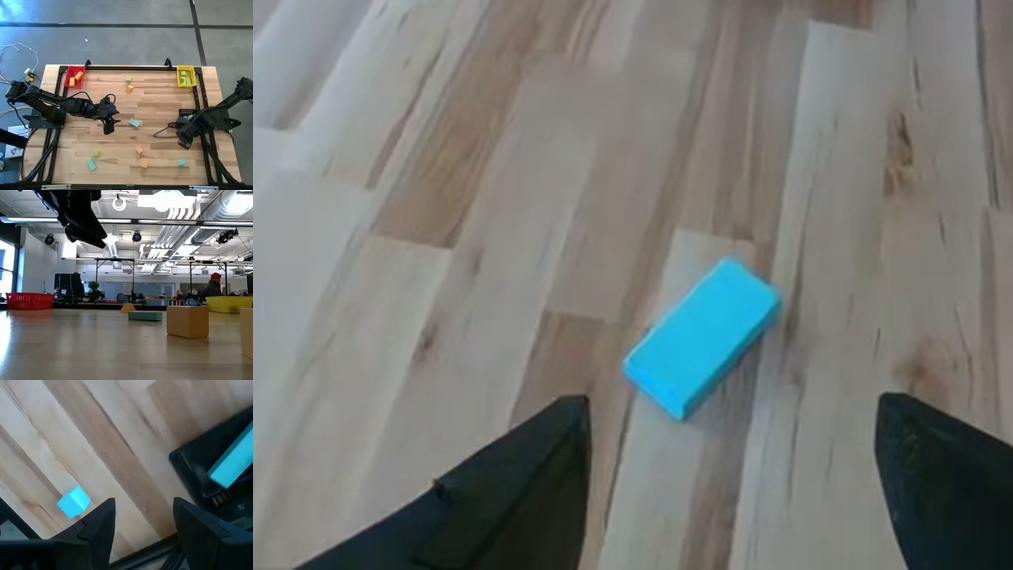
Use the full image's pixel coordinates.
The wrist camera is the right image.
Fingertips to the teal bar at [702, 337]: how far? 15.5 cm
